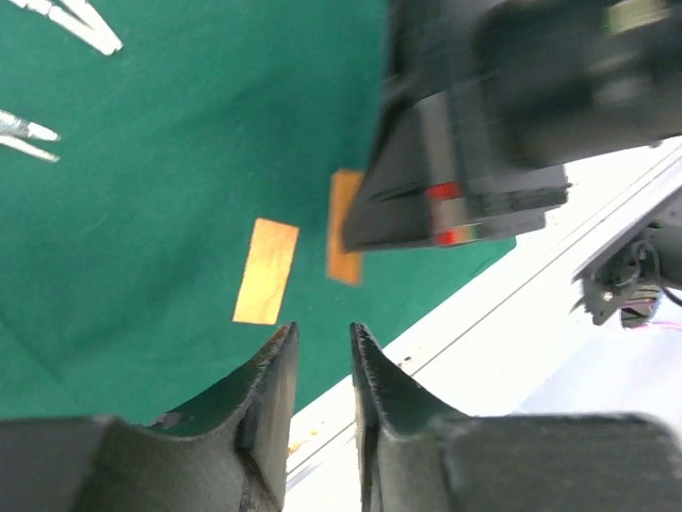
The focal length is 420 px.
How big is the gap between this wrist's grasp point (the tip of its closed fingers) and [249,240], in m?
0.089

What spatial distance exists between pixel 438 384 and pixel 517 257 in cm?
12.3

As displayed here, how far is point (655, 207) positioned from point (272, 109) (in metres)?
0.442

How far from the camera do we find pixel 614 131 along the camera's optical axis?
0.373 ft

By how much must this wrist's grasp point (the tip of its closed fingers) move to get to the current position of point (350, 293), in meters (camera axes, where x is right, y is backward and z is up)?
(0.009, -0.111, 0.003)

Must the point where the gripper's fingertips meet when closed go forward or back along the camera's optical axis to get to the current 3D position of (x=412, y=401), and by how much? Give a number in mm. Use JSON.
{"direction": "back", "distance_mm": 68}

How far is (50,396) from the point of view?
187mm

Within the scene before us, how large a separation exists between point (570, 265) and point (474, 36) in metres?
0.323

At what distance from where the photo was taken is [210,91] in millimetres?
193

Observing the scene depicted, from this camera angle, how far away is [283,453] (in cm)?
11.4

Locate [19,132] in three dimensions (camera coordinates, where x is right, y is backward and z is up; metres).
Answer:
(-0.129, -0.161, 0.050)

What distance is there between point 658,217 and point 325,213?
15.78 inches

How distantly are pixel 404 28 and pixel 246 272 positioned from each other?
5.42 inches

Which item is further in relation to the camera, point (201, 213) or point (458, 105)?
point (201, 213)

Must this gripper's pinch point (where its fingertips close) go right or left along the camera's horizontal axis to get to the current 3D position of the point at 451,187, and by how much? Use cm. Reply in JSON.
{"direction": "right", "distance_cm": 4.1}

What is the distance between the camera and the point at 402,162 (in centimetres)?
17.2

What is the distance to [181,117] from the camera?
189mm

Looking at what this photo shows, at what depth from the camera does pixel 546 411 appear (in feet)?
1.379

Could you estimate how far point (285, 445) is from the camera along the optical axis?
0.382 feet

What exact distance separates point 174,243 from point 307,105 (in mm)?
98

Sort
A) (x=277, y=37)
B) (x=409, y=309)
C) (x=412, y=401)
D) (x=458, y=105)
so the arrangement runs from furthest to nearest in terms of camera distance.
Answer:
(x=409, y=309) → (x=277, y=37) → (x=458, y=105) → (x=412, y=401)

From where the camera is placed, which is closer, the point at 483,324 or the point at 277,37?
the point at 277,37

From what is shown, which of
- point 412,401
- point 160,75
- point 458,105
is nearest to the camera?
point 412,401

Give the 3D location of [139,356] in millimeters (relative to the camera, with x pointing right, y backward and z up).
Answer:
(-103, -203, -48)

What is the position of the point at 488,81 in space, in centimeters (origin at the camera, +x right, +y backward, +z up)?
(4.2, -12.3, 5.3)

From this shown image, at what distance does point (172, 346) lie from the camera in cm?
21.0
